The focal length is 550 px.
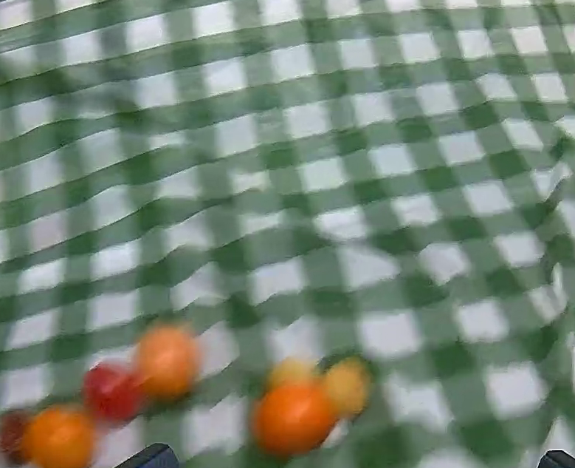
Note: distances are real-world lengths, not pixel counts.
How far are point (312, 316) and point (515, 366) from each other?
12.3 cm

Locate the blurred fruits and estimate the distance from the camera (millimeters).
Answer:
[290,415], 243 millimeters

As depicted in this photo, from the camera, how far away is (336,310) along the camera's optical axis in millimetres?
332

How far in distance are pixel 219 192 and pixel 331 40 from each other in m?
0.183

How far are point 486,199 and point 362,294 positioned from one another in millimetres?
147

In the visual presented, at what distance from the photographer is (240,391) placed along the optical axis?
286 millimetres

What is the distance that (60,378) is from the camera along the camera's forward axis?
0.306m

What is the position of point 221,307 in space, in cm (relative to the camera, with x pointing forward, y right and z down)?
(34.1, -4.2, 4.5)

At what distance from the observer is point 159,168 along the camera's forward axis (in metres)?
0.450

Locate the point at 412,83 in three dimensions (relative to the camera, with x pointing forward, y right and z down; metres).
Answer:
(0.487, 0.111, -0.141)

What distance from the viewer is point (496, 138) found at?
17.69 inches

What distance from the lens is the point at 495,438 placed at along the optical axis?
237 mm

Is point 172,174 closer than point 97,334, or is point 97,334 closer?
point 97,334

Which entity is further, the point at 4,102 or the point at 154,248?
the point at 4,102

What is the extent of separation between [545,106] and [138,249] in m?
0.382

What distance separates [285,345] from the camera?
31.1 centimetres

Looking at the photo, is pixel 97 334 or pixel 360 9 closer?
pixel 97 334

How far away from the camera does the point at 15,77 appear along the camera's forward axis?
457mm
